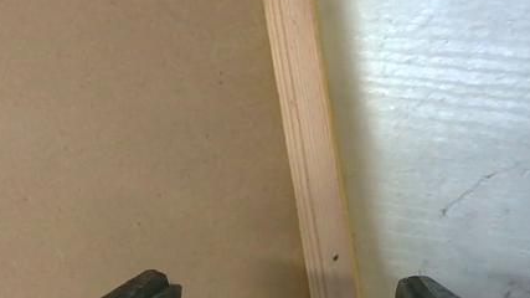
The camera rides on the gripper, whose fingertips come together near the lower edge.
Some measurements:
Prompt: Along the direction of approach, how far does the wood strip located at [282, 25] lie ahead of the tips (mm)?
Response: 86 mm.

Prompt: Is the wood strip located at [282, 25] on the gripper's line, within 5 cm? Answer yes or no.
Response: Yes.

